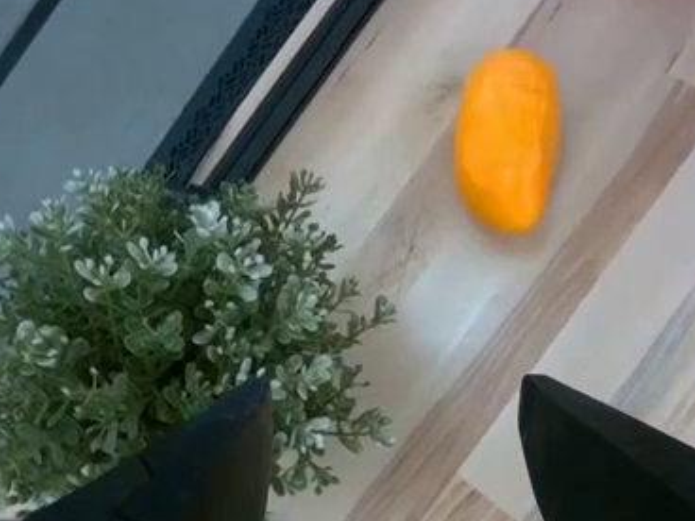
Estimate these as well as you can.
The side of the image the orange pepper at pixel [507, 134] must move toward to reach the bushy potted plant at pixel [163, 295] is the left.
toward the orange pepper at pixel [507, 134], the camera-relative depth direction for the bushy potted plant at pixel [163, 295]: farther
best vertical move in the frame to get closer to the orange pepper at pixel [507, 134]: up
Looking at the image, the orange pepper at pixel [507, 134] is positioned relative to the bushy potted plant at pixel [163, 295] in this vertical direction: up.
